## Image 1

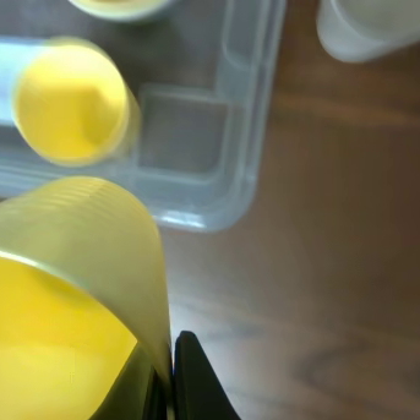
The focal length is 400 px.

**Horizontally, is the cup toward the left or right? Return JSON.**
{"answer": "left"}

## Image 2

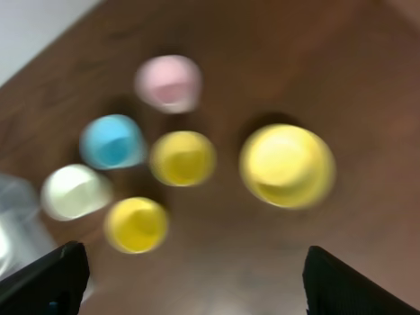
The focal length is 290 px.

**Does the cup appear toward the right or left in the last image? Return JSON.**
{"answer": "left"}

